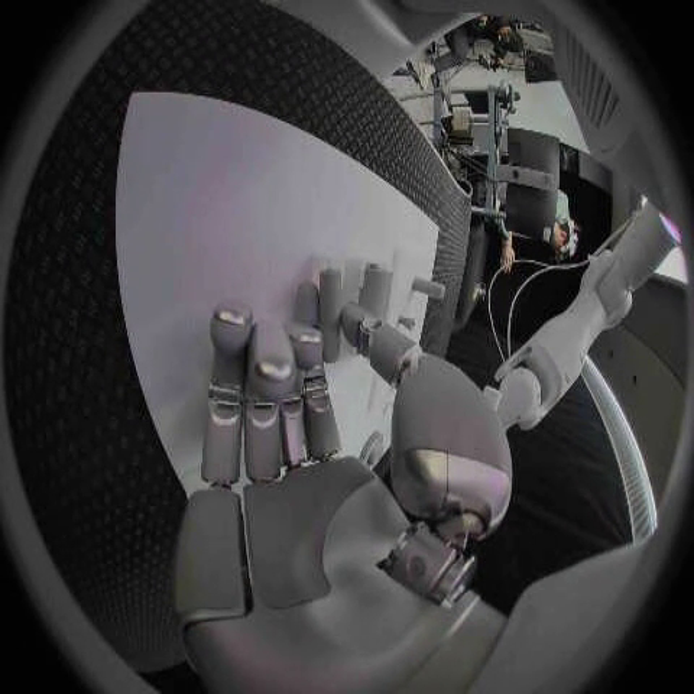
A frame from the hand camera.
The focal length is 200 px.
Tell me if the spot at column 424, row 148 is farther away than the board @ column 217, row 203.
Yes
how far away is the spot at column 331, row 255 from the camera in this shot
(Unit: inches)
About 5.7 in from the camera.
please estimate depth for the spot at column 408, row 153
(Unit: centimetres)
Close to 18.7 cm.
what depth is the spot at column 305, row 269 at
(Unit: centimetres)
It's 13.2 cm away.
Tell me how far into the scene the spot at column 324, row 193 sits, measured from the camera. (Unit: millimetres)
124 mm from the camera.
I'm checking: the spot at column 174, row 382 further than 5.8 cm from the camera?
Yes
